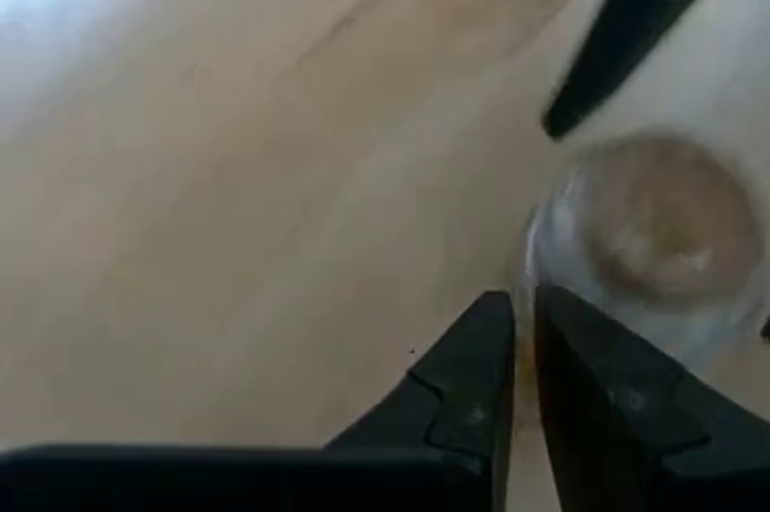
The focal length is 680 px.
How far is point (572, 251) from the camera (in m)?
0.108
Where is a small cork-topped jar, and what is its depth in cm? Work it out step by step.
Pixel: (645, 233)
Edge pixels: (551, 198), (764, 282)
Size in the image = sqrt((764 - 551)**2 + (282 - 198)**2) = 229 px
Physical size ~ 3.5 cm
Depth = focal length * physical size / size in the image = 680 * 3.5 / 229 = 10.4 cm
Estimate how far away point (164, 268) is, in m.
0.155
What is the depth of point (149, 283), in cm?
15.2
